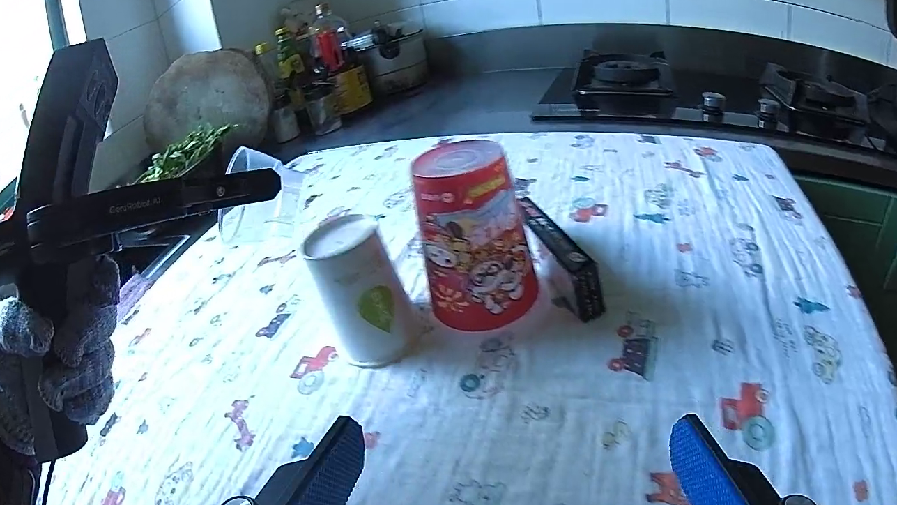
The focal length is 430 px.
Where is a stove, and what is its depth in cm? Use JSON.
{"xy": [606, 86], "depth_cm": 74.3}
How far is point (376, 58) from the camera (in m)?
0.857
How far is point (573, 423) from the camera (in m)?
0.228
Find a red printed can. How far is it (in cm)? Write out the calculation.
Pixel: (481, 279)
Edge pixels: (422, 244), (523, 227)
Size in pixels = √((523 − 422)² + (244 − 227)²) = 102 px
Physical size ≈ 6.0 cm
Distance = focal length × physical size ÷ size in pixels = 430 × 6.0 ÷ 102 = 25.3 cm
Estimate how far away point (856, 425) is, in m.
0.188
